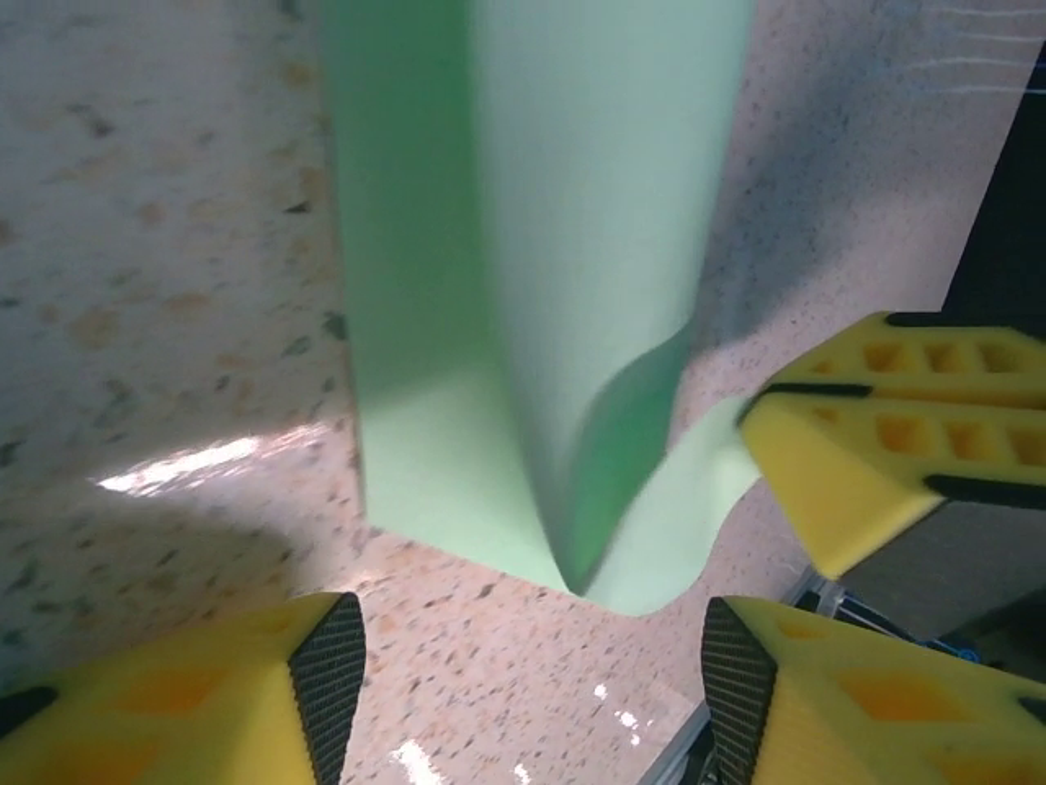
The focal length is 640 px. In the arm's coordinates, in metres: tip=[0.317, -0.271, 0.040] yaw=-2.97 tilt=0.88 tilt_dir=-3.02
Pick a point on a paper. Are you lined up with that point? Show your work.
Paper: pixel (484, 445)
Spot straight below the gripper: (410, 542)
Gap right in the picture: about 0.016 m
Gap up in the picture: about 0.012 m
Picture right, in the arm's axes = (cos(yaw), sin(yaw)) = (cos(-2.97), sin(-2.97)) = (-0.985, -0.171)
Picture up, in the arm's axes = (-sin(yaw), cos(yaw)) = (0.171, -0.985)
Move = gap right * picture right + gap up * picture up = 0.016 * (-0.985, -0.171) + 0.012 * (0.171, -0.985) = (-0.014, -0.015) m
Target = tip + move = (0.317, -0.271) + (-0.014, -0.015) = (0.303, -0.286) m
Distance to move = sqrt((-0.014)^2 + (-0.015)^2) = 0.021 m
Lined up (within 0.02 m)? 0.021 >= 0.02, so no
